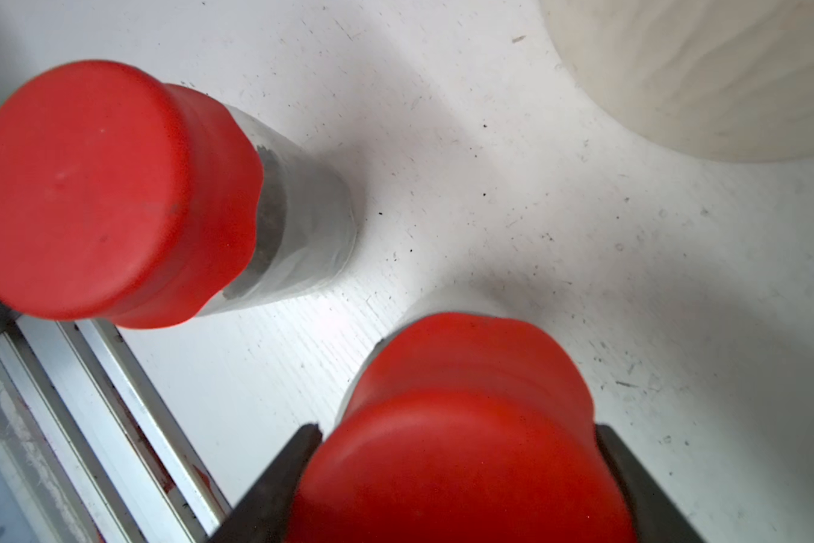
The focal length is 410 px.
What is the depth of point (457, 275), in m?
0.227
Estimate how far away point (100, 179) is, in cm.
10.2
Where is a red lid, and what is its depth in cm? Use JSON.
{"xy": [114, 181], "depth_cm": 10.2}
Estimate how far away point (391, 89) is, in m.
0.242
